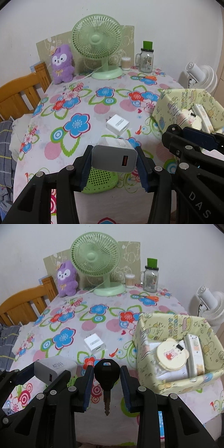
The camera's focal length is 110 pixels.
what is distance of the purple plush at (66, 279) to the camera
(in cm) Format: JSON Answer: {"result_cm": 49.4}
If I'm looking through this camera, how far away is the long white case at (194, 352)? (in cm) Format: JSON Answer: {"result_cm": 19.7}
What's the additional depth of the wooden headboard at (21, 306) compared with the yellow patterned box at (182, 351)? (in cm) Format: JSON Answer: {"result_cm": 44.9}
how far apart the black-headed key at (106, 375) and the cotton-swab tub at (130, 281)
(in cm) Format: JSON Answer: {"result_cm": 55.5}
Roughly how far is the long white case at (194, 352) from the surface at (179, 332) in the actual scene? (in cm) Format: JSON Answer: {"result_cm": 6.6}
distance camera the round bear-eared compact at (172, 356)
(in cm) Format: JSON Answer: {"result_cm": 19.6}
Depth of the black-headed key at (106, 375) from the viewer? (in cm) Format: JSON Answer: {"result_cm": 11.5}
